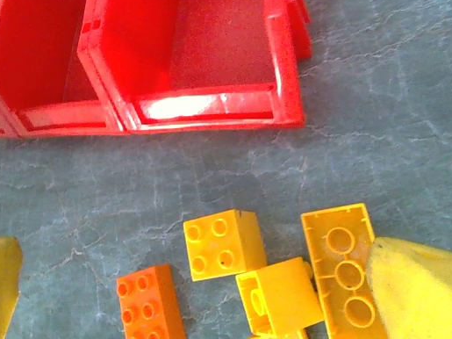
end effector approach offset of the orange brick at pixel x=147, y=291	7.9 cm
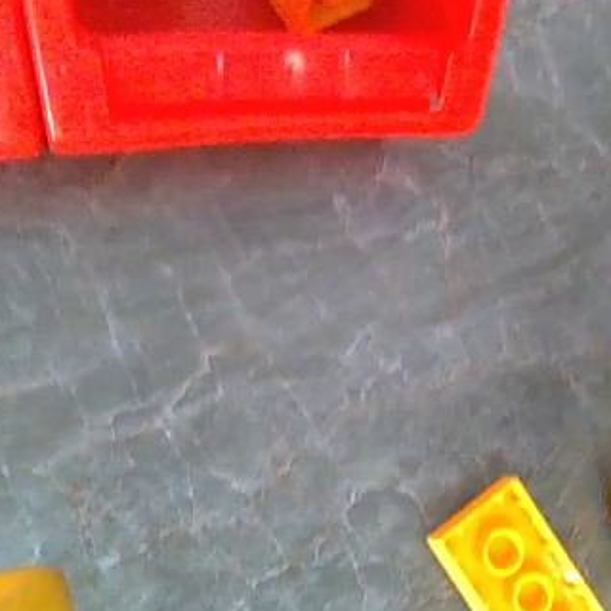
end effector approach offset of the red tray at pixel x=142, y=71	12.1 cm
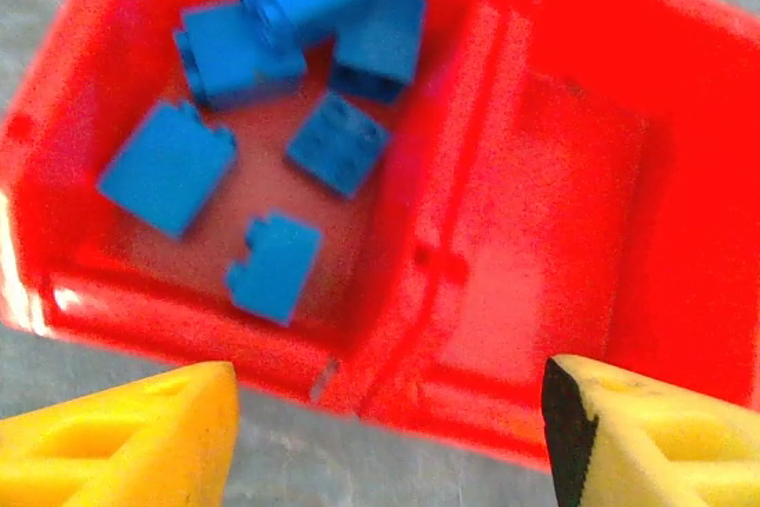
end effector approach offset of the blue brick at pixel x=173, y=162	10.2 cm
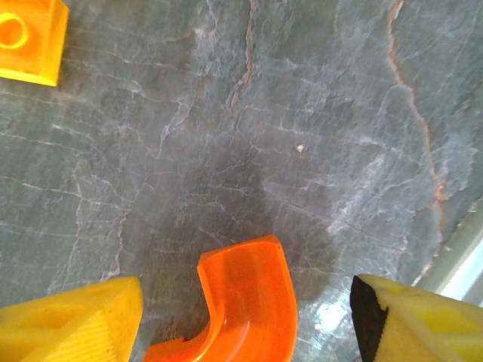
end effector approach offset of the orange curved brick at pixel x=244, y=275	2.0 cm
